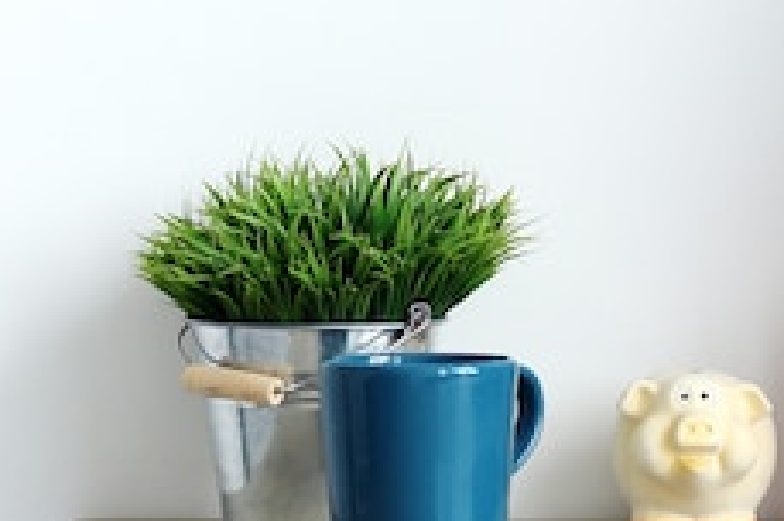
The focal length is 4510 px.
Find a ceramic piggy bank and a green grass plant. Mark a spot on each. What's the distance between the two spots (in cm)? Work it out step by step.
Ceramic piggy bank: pixel (693, 454), depth ≈ 222.3 cm
Green grass plant: pixel (330, 241), depth ≈ 220.2 cm
Offset in the image plane ≈ 20.6 cm
Depth offset = 222.3 - 220.2 = 2.1 cm
Straight-line distance = sqrt(offset in the image plane^2 + depth offset^2) = sqrt(20.6^2 + 2.1^2) = 20.7 cm
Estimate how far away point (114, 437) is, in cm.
229.2
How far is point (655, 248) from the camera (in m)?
2.313
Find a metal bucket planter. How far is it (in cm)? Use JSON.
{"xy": [279, 413], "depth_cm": 218.1}
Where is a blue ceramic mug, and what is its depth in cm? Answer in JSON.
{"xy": [422, 457], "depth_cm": 208.7}
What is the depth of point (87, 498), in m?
2.289
